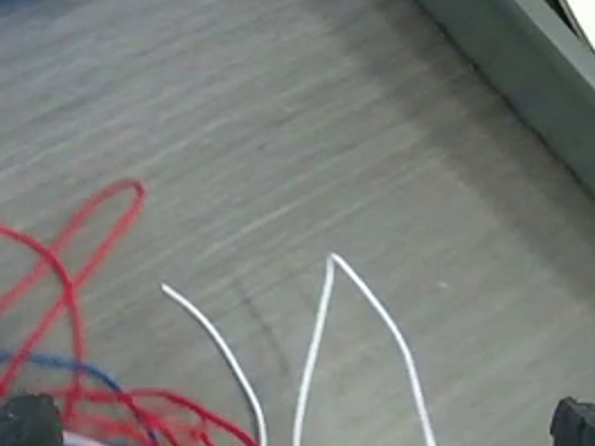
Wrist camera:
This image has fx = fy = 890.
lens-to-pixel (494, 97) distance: 33.8 centimeters
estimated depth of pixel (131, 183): 28.9 centimeters
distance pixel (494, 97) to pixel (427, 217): 5.8 centimeters
